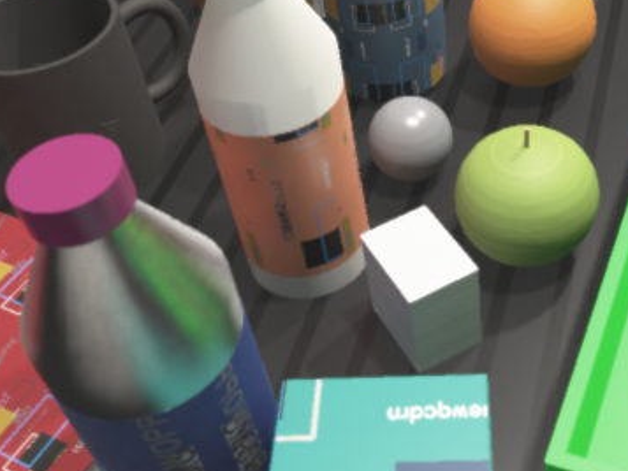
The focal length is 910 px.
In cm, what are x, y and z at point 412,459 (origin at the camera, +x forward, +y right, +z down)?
(28.1, 3.1, 6.9)

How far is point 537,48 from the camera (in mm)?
465

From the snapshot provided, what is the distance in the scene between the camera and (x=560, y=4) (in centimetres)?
46.0

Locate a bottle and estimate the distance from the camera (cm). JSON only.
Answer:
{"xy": [145, 352], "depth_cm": 25.8}

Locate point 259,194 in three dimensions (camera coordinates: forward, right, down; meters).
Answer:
(0.381, -0.022, -0.017)

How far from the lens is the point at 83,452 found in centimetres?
36.4

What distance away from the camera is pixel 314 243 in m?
0.401

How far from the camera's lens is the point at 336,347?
1.328 ft

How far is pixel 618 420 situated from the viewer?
35.3 cm

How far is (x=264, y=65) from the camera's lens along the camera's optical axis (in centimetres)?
34.0

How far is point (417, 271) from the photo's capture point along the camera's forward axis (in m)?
0.363
